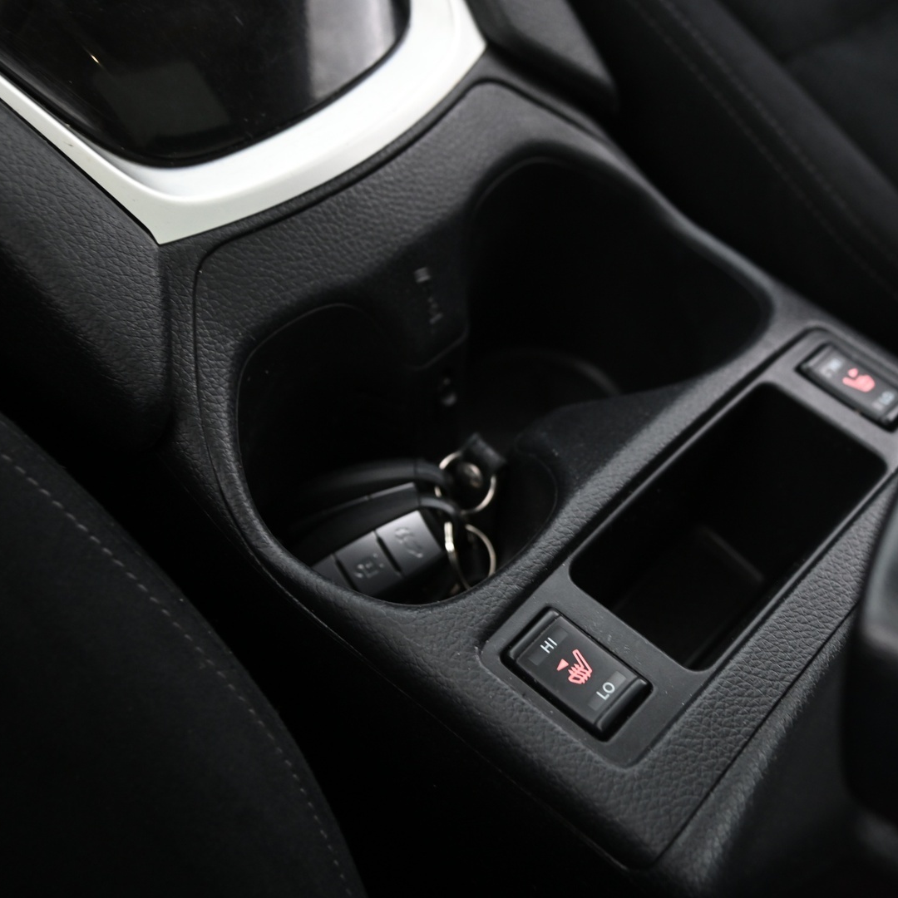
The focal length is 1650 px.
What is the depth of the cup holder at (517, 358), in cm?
54.5
